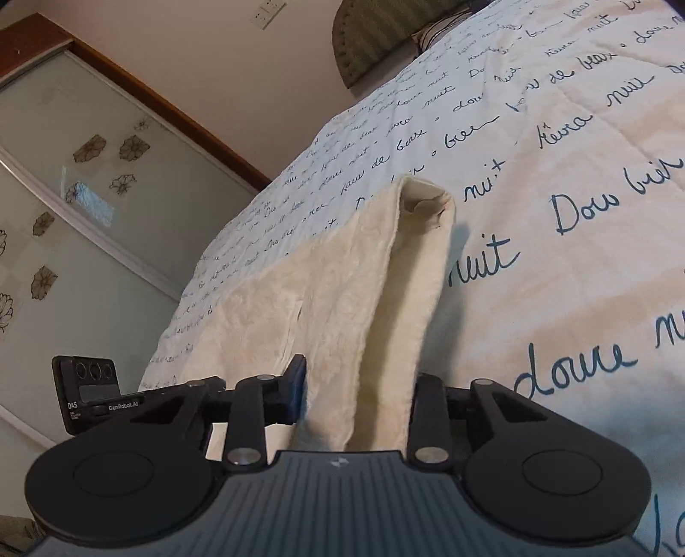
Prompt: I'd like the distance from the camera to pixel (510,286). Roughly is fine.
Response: It's roughly 12 centimetres from the lens.

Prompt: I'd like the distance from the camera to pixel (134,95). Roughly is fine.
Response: It's roughly 128 centimetres from the lens.

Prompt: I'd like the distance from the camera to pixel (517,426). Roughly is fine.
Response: It's roughly 6 centimetres from the lens.

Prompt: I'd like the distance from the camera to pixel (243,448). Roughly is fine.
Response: It's roughly 6 centimetres from the lens.

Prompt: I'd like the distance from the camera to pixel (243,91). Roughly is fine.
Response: It's roughly 131 centimetres from the lens.

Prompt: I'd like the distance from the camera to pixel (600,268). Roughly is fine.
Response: It's roughly 9 centimetres from the lens.

